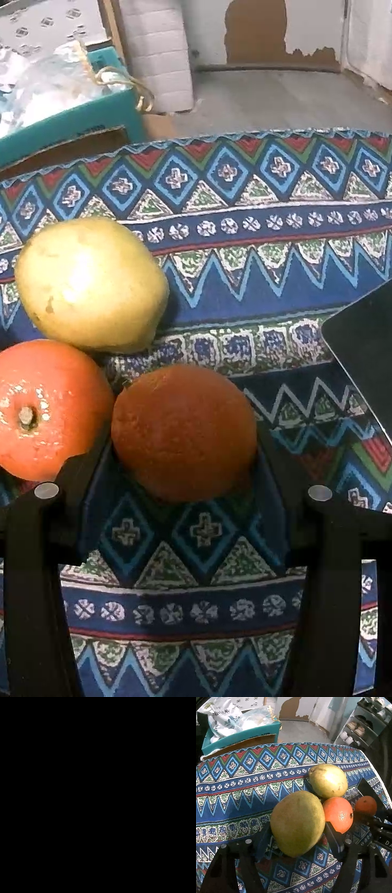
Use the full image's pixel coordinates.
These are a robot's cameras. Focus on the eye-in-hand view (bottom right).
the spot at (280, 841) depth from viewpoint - 0.090 metres
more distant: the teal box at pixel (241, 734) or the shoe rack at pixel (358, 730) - the shoe rack
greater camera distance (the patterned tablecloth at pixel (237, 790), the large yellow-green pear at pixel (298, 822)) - the patterned tablecloth
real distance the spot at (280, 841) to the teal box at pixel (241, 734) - 0.377 metres
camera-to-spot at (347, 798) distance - 0.202 metres
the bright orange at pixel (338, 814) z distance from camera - 0.115 metres
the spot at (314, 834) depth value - 0.089 metres
